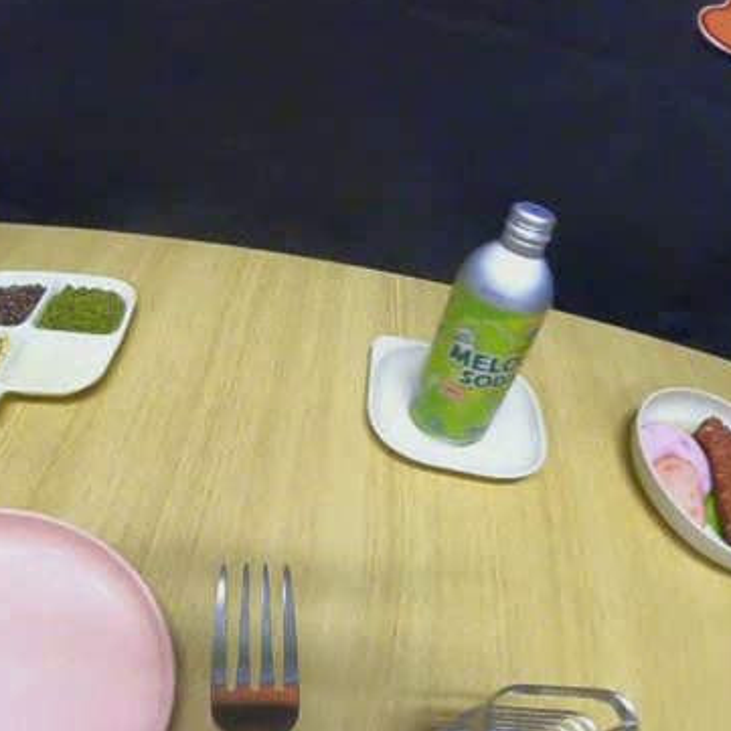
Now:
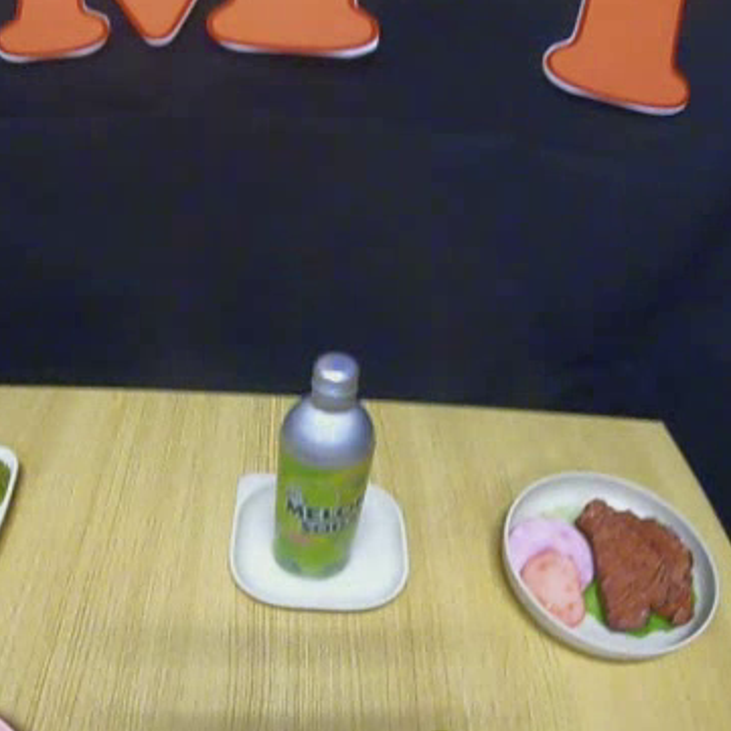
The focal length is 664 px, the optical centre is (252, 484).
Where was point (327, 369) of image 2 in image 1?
[524, 211]
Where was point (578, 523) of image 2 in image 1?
[697, 436]
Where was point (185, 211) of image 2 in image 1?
[335, 88]
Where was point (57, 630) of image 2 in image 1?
[176, 467]
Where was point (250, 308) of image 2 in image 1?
[381, 194]
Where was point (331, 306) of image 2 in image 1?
[459, 203]
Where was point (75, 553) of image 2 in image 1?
[197, 393]
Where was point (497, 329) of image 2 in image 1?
[617, 253]
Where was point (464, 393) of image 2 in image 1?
[573, 313]
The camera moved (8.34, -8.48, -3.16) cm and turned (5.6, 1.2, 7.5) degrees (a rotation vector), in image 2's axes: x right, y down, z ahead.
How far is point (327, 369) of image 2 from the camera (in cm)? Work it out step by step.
Same point in image 1: (524, 211)
Lens distortion: too large to triangulate
Estimated depth ≈ 37.3 cm
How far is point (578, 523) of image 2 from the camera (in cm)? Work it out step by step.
Same point in image 1: (697, 436)
Lens distortion: too large to triangulate
Estimated depth ≈ 51.2 cm
